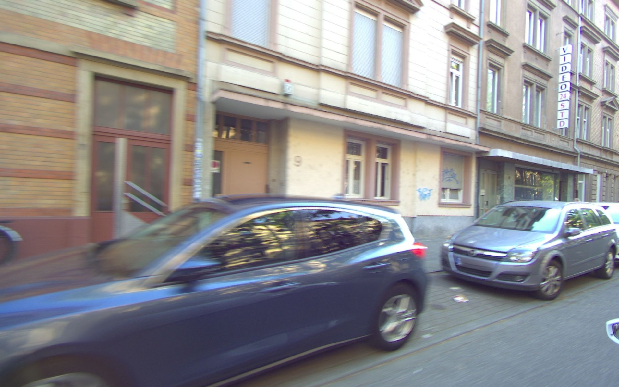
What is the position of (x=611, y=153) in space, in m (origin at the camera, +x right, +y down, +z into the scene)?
(21.37, -2.74, 22.42)

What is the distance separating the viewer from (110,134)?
21.3 ft

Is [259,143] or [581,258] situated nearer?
[581,258]

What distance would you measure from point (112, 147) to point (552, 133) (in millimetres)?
20306

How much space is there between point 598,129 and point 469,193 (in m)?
16.0

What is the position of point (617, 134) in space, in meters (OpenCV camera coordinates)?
(22.36, -4.08, 23.02)

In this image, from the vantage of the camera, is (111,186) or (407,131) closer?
(111,186)

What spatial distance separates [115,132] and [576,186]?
2484 cm

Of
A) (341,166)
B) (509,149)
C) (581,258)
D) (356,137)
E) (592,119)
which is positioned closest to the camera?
(581,258)

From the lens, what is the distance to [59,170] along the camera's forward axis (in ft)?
19.6

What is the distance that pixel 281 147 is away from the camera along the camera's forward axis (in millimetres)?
8799

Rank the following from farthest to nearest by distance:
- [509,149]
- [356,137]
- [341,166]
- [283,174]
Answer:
[509,149] > [356,137] > [341,166] > [283,174]

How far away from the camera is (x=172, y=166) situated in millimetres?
6923

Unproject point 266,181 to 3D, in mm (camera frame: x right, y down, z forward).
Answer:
(-1201, -334, 8922)

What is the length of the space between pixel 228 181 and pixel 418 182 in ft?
22.0

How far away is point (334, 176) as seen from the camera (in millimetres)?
9451

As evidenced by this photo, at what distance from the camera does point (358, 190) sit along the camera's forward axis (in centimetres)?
1044

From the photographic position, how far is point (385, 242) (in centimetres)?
320

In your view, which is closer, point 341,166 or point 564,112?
point 341,166

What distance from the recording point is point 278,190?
8.81 m

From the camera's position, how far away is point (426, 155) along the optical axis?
1154cm

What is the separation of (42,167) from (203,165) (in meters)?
2.84

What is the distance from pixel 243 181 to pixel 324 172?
90.9 inches
